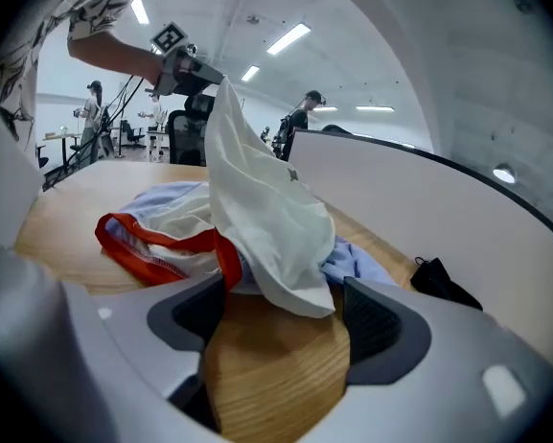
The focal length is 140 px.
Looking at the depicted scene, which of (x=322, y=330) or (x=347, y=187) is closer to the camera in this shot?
(x=322, y=330)

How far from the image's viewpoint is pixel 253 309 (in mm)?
138

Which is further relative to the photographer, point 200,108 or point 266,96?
point 266,96

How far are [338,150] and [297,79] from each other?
5.53m

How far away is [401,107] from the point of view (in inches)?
104.21

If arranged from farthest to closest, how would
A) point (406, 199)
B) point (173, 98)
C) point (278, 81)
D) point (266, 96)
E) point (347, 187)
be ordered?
point (266, 96)
point (278, 81)
point (173, 98)
point (347, 187)
point (406, 199)

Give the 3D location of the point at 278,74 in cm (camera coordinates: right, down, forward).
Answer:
(0.7, -487.2, 342.8)

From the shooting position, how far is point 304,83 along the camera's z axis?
12.291ft

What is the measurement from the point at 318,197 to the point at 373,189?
0.21m

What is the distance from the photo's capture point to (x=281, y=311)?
143mm

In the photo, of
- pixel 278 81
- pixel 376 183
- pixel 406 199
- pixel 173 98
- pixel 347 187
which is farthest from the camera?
pixel 278 81

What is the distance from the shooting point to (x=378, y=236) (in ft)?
1.14

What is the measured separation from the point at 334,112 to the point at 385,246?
6765 mm

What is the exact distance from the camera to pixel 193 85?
22.0 centimetres

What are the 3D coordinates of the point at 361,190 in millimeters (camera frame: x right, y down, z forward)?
(253, -89, 382)

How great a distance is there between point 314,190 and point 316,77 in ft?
17.16

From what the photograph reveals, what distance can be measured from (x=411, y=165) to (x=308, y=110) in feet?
6.50

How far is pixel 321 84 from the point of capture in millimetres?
3542

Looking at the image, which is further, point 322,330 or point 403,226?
point 403,226

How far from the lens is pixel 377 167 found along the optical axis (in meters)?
0.33

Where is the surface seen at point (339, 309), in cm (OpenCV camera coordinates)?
(7.6, 11.0, 15.8)

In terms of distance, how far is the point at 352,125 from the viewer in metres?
4.36

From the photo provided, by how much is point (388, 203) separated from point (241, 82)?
20.390ft
